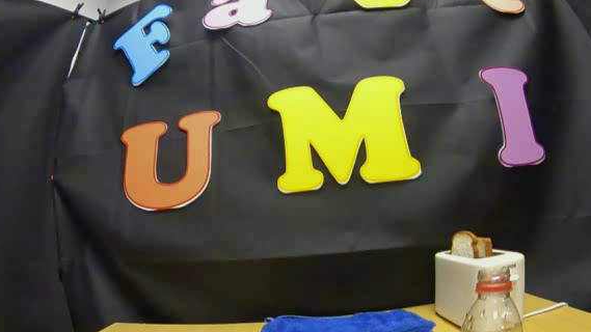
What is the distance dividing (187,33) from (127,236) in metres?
0.776

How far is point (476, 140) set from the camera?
0.734 m

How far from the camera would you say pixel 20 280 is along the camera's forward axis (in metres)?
0.643

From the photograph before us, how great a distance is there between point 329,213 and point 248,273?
0.250m

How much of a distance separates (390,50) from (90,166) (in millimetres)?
955

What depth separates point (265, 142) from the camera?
0.840 meters

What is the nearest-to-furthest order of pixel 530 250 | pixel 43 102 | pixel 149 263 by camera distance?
pixel 530 250 < pixel 149 263 < pixel 43 102

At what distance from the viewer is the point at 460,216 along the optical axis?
2.293ft

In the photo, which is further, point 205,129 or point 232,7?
point 232,7

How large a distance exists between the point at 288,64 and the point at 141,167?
1.730ft

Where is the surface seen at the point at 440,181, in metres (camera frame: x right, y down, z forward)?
(0.338, 0.027, 0.724)

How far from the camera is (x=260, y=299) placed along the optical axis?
0.724m

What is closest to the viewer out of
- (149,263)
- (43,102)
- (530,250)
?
(530,250)

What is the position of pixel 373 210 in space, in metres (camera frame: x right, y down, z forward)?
(0.178, 0.110, 0.736)

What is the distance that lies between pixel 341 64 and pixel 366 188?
39.8 cm

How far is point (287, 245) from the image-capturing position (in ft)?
2.424

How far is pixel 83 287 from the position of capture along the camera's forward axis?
2.566 feet

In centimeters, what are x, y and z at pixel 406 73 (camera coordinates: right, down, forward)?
(29.4, -29.5, 83.1)

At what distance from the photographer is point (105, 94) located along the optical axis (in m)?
0.978

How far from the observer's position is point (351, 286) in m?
0.702

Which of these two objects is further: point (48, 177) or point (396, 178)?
point (48, 177)

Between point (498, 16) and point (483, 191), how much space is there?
718 millimetres

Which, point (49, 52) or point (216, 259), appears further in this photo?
point (49, 52)
